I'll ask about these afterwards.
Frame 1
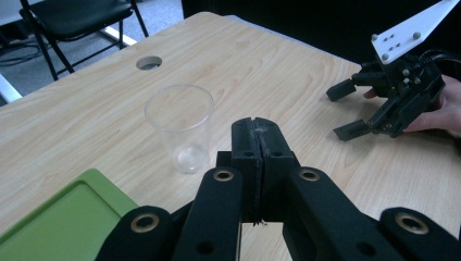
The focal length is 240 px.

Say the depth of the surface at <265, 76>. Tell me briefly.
0.432 metres, roughly.
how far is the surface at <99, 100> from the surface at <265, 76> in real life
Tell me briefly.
Estimated: 0.289 metres.
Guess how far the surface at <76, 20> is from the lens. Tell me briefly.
0.941 metres.
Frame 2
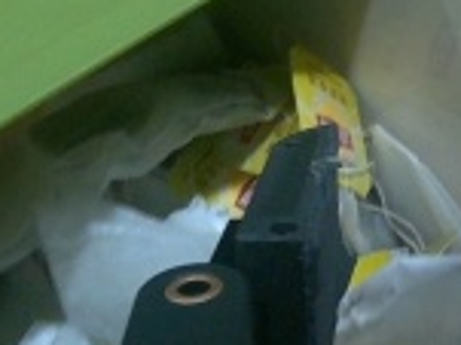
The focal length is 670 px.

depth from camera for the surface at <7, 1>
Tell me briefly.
About 0.118 metres.
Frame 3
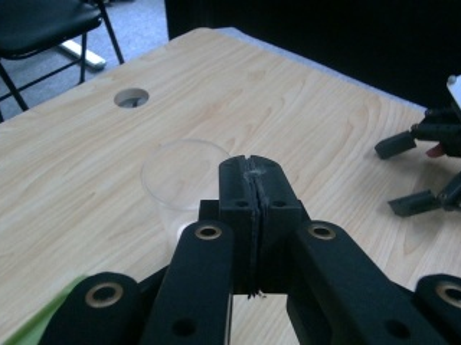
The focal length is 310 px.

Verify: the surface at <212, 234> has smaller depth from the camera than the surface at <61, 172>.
Yes
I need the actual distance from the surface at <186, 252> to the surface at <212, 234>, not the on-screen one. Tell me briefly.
About 0.011 metres apart.
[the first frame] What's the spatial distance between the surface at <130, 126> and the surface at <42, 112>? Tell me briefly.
The distance is about 0.153 metres.
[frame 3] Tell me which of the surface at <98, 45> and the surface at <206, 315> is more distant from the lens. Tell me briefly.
I'd go with the surface at <98, 45>.
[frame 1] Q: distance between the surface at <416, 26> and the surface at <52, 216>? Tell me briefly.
roughly 0.367 metres
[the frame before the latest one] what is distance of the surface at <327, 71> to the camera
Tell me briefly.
It's 0.163 metres away.
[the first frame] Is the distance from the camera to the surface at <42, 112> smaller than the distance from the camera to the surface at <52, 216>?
No
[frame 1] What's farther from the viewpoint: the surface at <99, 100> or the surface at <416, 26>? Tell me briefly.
I think the surface at <99, 100>.
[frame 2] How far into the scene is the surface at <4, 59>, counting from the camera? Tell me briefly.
Around 0.108 metres.
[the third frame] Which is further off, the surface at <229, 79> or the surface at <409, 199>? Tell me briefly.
That's the surface at <229, 79>.
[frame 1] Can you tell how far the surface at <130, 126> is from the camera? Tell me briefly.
Estimated at 0.351 metres.
